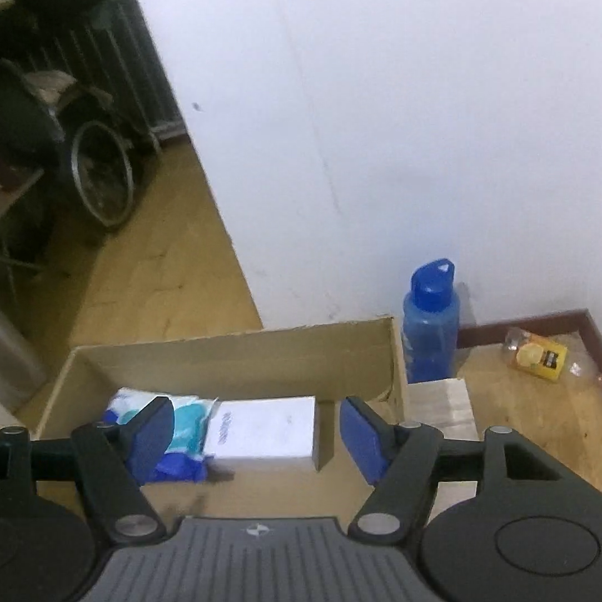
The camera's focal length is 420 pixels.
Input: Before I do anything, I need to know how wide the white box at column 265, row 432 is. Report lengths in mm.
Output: It's about 58 millimeters across.
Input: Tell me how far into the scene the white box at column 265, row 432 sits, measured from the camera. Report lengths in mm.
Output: Estimated at 329 millimeters.
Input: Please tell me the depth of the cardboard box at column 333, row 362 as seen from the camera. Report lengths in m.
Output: The camera is 0.348 meters from the cardboard box at column 333, row 362.
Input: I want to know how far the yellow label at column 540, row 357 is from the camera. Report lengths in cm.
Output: About 72.7 centimeters.
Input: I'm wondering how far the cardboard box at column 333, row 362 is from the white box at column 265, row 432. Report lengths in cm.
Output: I get 8.2 centimeters.
